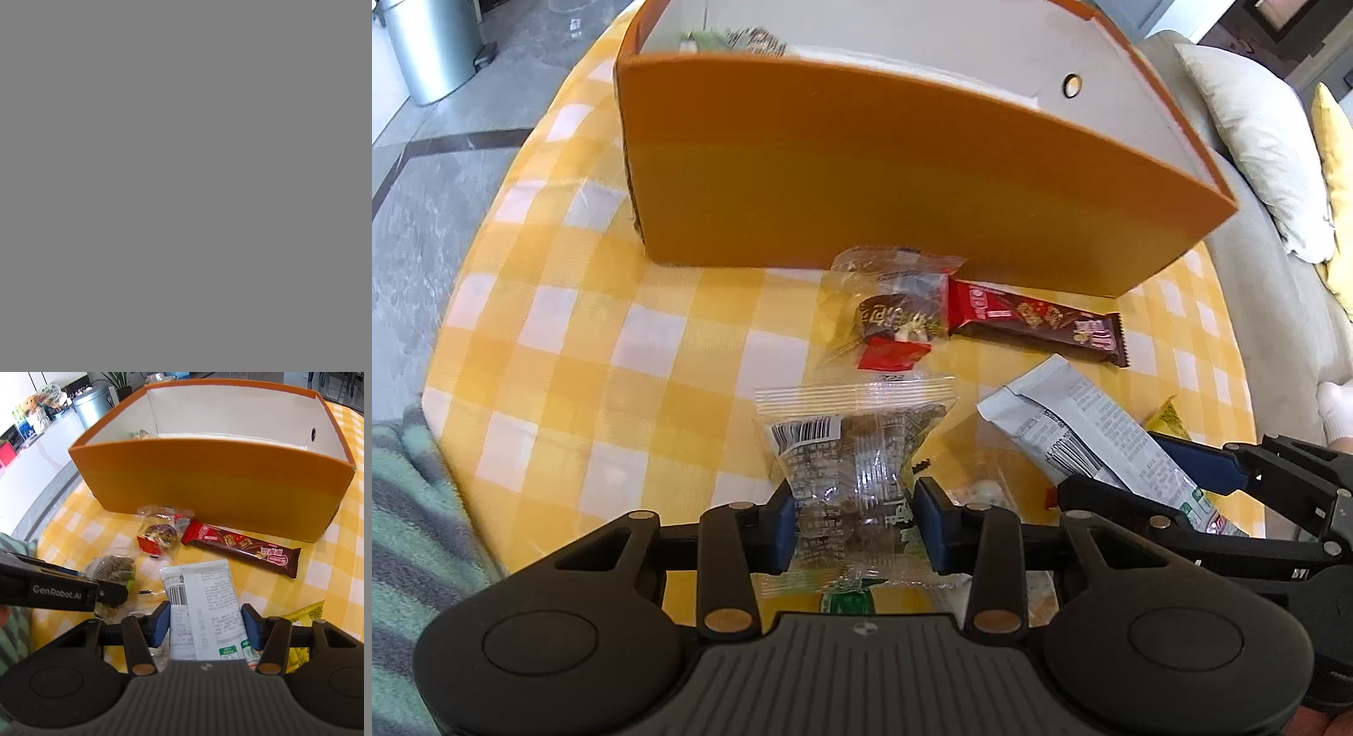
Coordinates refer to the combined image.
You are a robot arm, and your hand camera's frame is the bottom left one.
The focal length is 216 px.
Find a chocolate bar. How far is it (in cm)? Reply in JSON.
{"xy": [242, 547], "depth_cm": 21.8}
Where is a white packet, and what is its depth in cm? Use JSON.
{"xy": [202, 593], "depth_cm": 14.5}
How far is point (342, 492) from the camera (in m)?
0.154
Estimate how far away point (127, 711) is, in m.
0.037
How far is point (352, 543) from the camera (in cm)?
22.1
